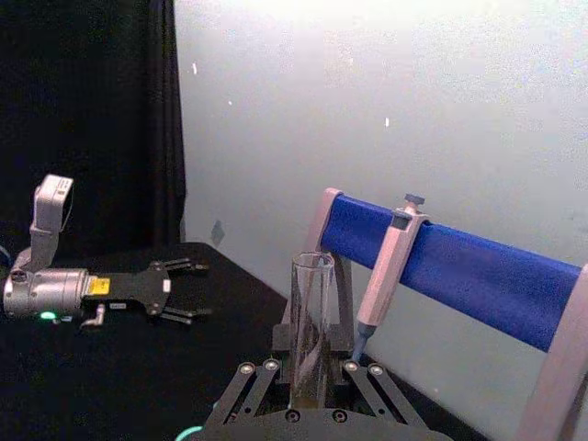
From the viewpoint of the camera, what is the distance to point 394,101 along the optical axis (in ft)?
1.606

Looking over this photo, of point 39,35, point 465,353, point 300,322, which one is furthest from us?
point 39,35

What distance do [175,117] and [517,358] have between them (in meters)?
0.946

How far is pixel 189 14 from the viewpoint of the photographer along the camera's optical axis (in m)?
0.913

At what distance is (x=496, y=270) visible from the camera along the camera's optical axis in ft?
0.995

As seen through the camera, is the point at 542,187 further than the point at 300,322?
Yes

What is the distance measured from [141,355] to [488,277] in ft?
1.554

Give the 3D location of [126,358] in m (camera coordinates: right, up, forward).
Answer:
(-0.240, -0.201, 0.522)

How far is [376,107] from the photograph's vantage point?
20.23 inches

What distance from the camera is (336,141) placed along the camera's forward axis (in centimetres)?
58.1

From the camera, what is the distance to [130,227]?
3.352 feet

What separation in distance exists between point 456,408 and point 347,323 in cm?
17.8

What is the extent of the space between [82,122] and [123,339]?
0.587 meters

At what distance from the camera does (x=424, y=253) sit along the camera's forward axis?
353 mm

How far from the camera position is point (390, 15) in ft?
1.568

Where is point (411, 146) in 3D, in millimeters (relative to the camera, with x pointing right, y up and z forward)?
(158, 98, 478)

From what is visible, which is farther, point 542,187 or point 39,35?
point 39,35

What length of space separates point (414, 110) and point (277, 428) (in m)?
0.452

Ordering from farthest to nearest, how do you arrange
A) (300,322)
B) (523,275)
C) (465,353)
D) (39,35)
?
(39,35), (465,353), (523,275), (300,322)

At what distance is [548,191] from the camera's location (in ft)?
1.193

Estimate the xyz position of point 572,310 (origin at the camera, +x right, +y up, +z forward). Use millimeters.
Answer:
(201, -65, 257)

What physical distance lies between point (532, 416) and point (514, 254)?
0.121 meters

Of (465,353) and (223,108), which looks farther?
(223,108)
